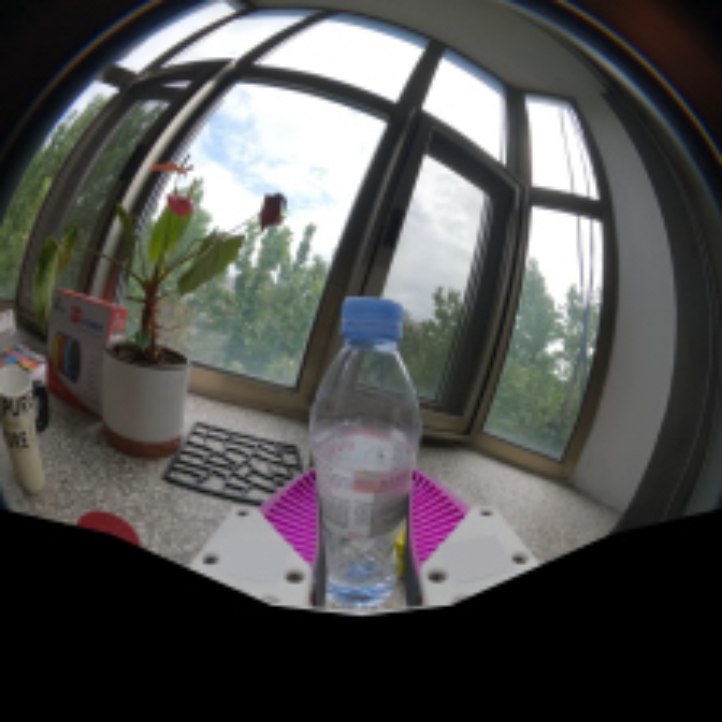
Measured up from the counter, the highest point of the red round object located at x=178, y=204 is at 40.0 cm.
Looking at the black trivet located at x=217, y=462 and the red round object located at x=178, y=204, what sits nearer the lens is the red round object.
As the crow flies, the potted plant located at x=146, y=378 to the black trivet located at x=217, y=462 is 18.8 cm.
